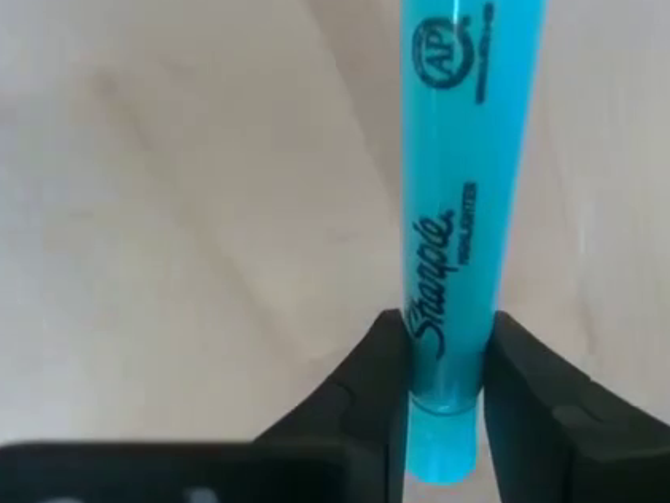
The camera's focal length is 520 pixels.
how much further back is the spot at (492,489) compared to the turquoise highlighter at pixel (451,212)
Report lengths in cm. Roughly is fine. Answer in a sentence.
Answer:
That's about 13cm.
Distance of the spot at (134,155) from the lens (cm)? Roughly is fine. Tell me briefly.
Answer:
Roughly 13cm.
Check whether the distance from the camera to the spot at (156,428) is below 10cm. Yes or no?
Answer:
no
What depth does the camera see the spot at (140,374) at (cm)? Roughly is fine. Tell me briefly.
Answer:
16cm, roughly.
What's the 3D distance the spot at (140,374) to the turquoise highlighter at pixel (451,212) (cm)? Roughly is fine. Tell me briefly.
Answer:
Around 12cm, point to point.
